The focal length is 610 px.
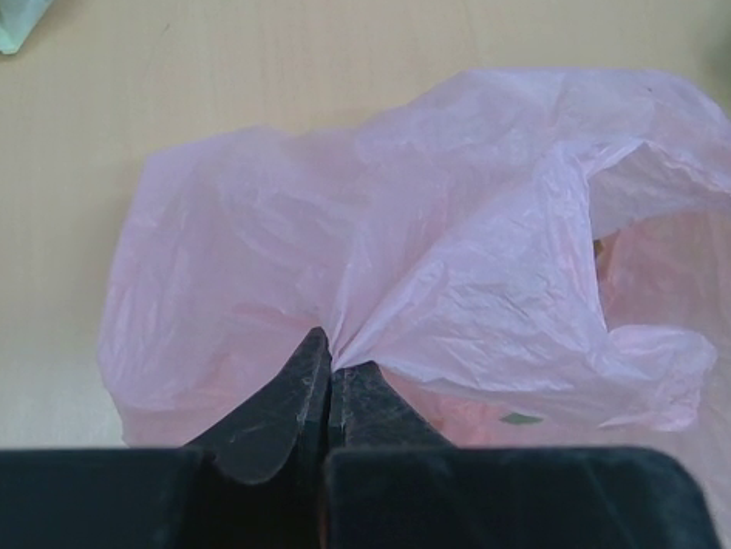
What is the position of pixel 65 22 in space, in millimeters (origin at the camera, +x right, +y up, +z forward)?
(-191, 160, 380)

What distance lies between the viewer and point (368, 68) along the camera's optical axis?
414mm

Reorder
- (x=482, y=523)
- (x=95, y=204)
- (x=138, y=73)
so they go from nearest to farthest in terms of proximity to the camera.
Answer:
(x=482, y=523)
(x=95, y=204)
(x=138, y=73)

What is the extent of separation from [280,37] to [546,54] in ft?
0.644

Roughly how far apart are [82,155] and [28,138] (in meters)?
0.032

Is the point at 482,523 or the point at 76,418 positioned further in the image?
the point at 76,418

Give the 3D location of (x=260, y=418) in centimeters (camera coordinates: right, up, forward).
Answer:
(-1.6, -2.1, 8.9)

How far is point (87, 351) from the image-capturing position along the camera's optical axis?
32.2 centimetres

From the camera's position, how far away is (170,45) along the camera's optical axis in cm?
39.0

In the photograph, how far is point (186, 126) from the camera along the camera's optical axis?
374mm

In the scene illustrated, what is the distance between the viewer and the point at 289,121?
39.0 cm

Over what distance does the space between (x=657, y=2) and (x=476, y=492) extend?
22.19 inches

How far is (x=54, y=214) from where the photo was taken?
1.121 ft

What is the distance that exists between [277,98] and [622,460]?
388 mm

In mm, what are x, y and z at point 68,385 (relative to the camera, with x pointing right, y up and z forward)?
(-156, -59, 316)

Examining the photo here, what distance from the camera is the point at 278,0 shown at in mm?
417

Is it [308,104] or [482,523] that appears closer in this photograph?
[482,523]

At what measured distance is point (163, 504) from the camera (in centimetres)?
3.3

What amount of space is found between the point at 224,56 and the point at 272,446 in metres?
0.366

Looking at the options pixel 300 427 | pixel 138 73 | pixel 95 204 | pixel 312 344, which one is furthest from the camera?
pixel 138 73

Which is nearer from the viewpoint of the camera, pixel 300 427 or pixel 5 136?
pixel 300 427

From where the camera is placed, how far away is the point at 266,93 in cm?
39.3
